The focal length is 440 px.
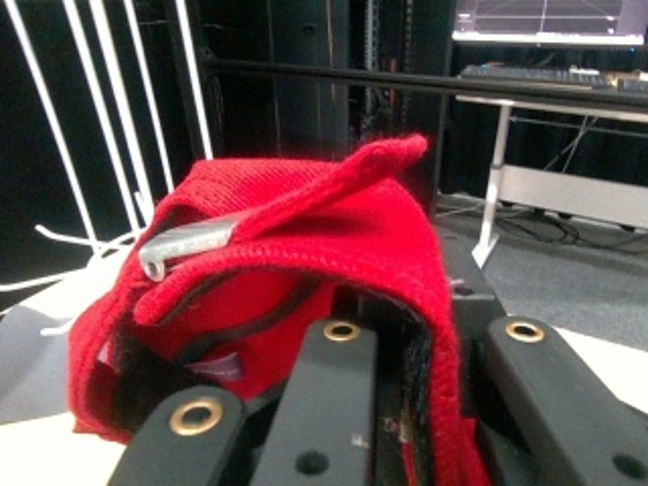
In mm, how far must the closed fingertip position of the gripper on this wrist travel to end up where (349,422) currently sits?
61

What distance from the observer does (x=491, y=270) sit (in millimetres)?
1735

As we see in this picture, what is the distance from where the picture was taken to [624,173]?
1801mm

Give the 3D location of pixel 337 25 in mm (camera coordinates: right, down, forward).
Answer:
(51, -774, 1560)

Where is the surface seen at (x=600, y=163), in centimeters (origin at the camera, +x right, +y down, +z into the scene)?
(122.4, -35.4, 183.5)

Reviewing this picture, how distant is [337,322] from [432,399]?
2.0 cm

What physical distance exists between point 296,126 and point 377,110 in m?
0.574

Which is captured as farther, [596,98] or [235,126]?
[235,126]

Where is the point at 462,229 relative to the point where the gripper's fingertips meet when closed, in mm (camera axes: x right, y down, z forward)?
(641, -69, 1925)

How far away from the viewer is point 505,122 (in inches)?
61.55

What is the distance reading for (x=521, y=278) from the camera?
1680 millimetres

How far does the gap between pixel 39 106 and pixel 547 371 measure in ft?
5.015

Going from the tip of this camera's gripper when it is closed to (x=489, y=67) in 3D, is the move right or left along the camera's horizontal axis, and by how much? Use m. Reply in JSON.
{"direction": "right", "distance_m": 0.552}

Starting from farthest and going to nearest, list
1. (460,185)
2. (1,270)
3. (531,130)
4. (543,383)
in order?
(460,185) > (531,130) > (1,270) > (543,383)

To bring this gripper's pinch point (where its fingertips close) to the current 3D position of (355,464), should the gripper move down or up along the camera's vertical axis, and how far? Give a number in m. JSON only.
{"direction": "down", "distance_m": 0.018}

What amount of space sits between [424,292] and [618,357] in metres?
0.555

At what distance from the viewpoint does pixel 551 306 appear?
1525mm

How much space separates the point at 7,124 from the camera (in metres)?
1.238

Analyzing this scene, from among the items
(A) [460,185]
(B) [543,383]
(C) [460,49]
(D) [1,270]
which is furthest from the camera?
(A) [460,185]

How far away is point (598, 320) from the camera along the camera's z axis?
1441mm

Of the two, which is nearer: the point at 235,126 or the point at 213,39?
the point at 213,39

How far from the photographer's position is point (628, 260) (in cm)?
175.4

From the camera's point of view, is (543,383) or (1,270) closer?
(543,383)

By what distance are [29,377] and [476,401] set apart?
1.755 ft

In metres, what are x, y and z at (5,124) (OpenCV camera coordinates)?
(-0.836, -0.313, 1.235)

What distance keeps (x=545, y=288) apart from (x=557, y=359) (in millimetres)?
1759

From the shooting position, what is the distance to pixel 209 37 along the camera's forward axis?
1541mm
